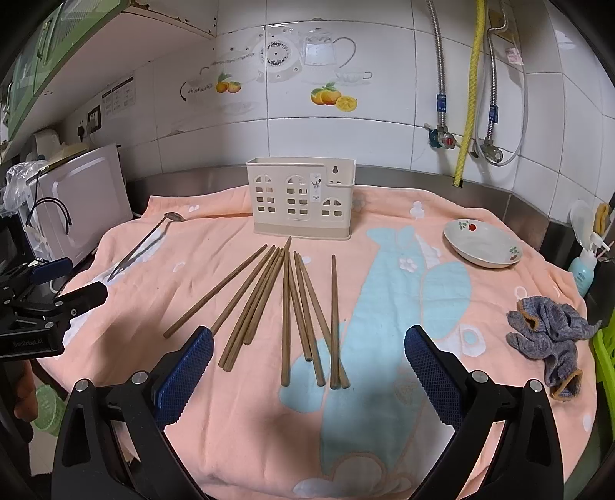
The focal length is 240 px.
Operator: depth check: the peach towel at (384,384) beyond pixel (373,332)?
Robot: no
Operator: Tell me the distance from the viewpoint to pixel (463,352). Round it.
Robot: About 22 cm from the camera.
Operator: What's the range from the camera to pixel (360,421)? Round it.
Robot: Maybe 17 cm.
